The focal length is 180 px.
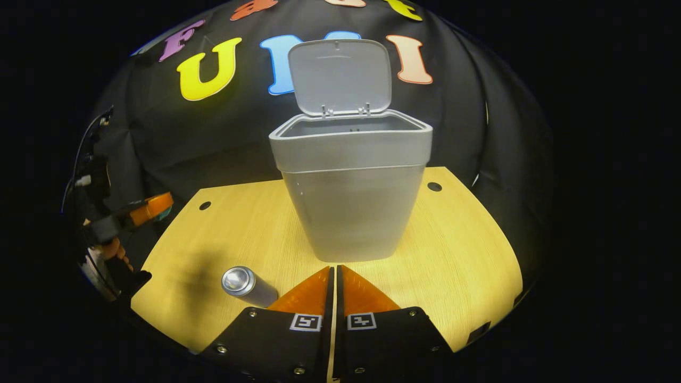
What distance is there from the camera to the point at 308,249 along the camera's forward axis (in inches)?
14.17

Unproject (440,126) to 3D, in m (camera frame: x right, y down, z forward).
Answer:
(0.424, -0.320, 0.554)

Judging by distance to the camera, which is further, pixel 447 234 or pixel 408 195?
pixel 447 234

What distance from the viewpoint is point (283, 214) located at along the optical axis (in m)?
0.46

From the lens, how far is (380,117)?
0.30 m

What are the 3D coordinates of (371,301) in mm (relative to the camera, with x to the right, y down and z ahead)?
(21, 75, 86)

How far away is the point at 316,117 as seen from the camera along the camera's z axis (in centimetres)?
30.4

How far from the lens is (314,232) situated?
10.20 inches

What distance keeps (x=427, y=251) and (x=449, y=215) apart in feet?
0.55

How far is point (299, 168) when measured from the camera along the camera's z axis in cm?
17.6

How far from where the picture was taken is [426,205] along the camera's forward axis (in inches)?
18.01

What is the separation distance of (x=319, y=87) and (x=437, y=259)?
1.552 ft

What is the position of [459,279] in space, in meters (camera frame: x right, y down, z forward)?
(0.260, 0.202, 0.252)

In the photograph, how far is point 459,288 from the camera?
9.22 inches

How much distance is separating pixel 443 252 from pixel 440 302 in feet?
0.46

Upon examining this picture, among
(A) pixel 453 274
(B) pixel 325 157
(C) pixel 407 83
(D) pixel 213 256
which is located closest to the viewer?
(B) pixel 325 157

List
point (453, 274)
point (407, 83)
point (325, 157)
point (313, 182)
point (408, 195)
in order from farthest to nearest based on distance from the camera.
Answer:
point (407, 83), point (453, 274), point (408, 195), point (313, 182), point (325, 157)

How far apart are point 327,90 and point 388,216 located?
0.28 m

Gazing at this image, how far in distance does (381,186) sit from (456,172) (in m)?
0.71

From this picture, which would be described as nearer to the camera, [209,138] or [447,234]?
[447,234]

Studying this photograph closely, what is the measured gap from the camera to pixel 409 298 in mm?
244

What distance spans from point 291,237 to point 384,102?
0.40 meters

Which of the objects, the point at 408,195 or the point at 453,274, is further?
the point at 453,274
